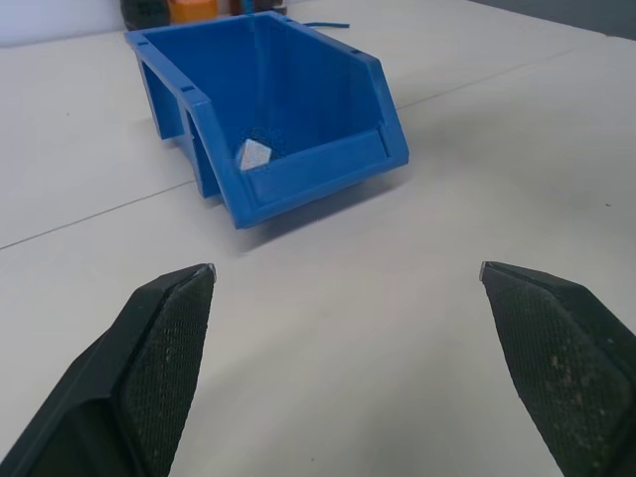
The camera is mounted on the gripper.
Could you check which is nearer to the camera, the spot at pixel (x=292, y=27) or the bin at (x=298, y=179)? The bin at (x=298, y=179).
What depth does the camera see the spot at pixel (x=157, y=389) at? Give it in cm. Approx. 6.7cm.
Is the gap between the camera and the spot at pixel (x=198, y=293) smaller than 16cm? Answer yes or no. Yes.
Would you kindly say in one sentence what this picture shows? The picture shows a gripper's view of a pale surface holding an open blue container with a small light-coloured block in it.
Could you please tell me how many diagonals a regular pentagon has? A regular pentagon has five diagonals.
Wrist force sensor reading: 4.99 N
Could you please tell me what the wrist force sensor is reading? 4.99 N
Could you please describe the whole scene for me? An open blue bin sits on a pale, flat surface with a small whitish block inside it. Two dark gripper fingers reach in from the lower corners of the view. Some dark and orange objects are partly visible behind the bin at the top edge.
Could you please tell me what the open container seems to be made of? It looks like plastic.
